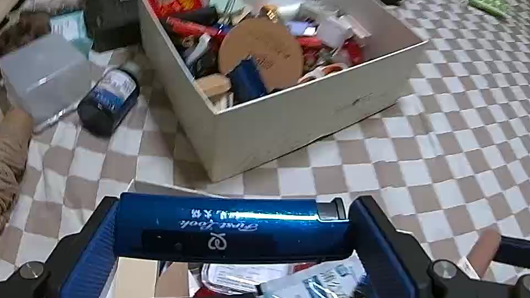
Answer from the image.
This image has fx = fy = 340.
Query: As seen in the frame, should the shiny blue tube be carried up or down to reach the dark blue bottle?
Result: up
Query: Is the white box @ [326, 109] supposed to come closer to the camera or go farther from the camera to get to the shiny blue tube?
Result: closer
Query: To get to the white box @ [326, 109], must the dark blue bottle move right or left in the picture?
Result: right
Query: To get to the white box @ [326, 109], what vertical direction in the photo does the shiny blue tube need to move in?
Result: up
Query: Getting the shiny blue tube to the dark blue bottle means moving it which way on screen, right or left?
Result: left
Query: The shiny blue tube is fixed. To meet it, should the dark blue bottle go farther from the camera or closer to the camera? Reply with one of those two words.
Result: closer
